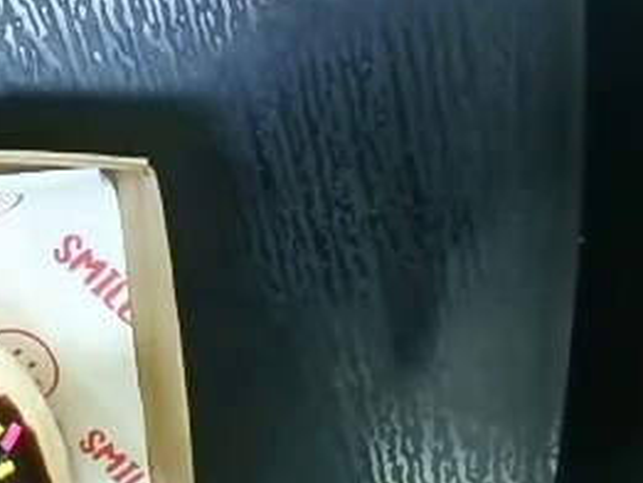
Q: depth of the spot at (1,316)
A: 14.6 centimetres
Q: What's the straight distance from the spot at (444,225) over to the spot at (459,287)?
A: 1.3 centimetres
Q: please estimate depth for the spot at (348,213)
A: 16.9 centimetres
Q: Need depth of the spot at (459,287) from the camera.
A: 17.5 centimetres
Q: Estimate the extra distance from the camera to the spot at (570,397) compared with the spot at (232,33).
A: 2.9 centimetres
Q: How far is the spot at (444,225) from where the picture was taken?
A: 17.1 centimetres
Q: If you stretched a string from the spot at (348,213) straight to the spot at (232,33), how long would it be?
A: 4.0 centimetres
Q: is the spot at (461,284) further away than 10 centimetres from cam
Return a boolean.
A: True
